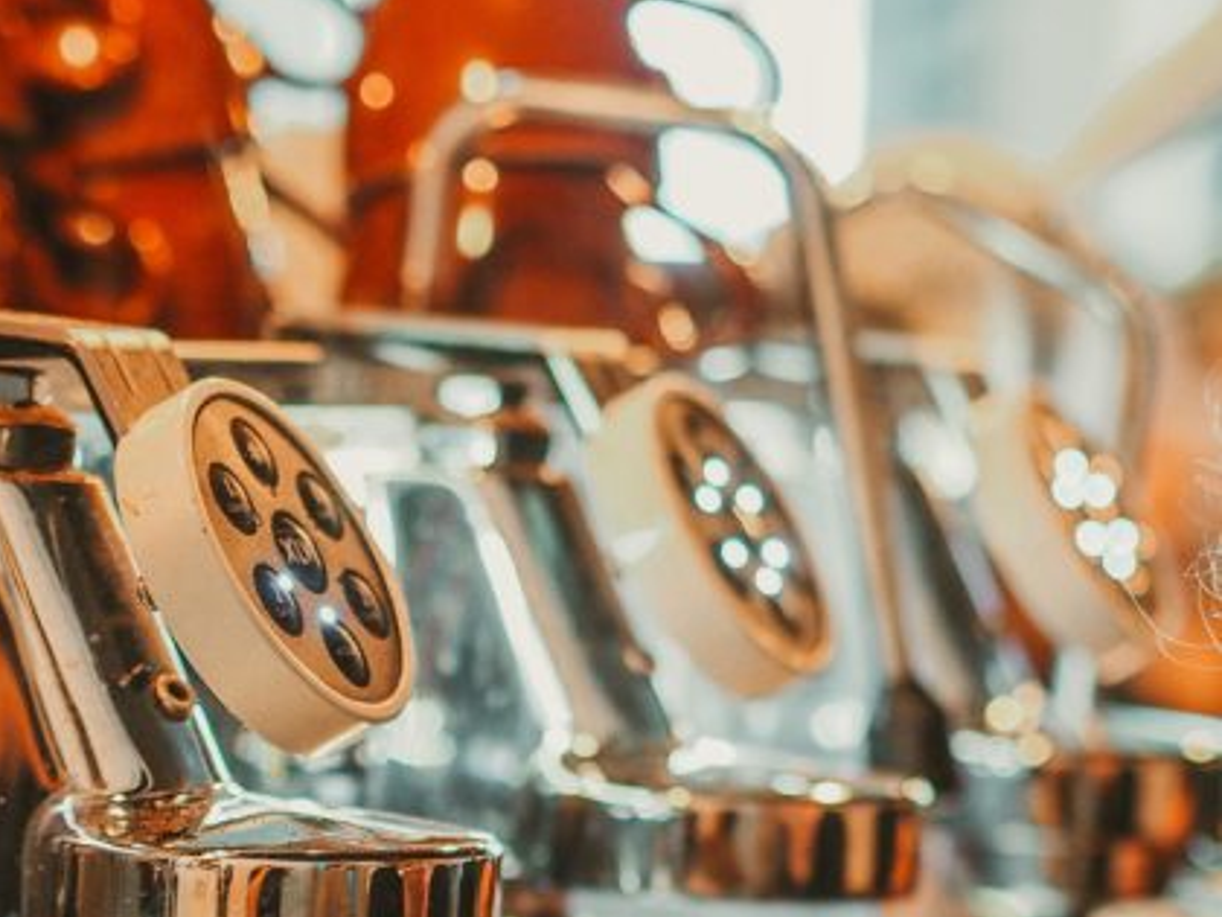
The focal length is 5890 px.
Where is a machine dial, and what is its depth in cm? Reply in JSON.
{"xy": [263, 566], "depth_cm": 114.7}
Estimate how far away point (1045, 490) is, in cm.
161.9
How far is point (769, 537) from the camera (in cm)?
144.1
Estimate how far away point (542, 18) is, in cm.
172.5
